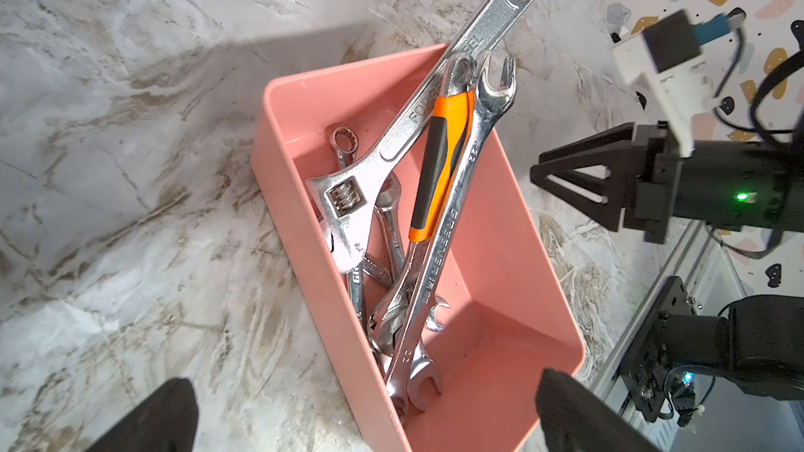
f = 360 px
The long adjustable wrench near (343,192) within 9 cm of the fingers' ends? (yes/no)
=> no
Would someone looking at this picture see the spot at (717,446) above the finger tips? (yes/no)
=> no
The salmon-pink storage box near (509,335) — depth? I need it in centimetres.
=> about 30 cm
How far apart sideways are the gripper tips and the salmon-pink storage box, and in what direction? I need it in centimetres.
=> right by 12 cm
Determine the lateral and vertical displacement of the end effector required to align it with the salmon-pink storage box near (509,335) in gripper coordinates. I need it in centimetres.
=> right by 12 cm, down by 15 cm
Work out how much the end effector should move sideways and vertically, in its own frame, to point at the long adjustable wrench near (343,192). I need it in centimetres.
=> left by 2 cm, down by 2 cm
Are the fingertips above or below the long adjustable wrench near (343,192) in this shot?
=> below
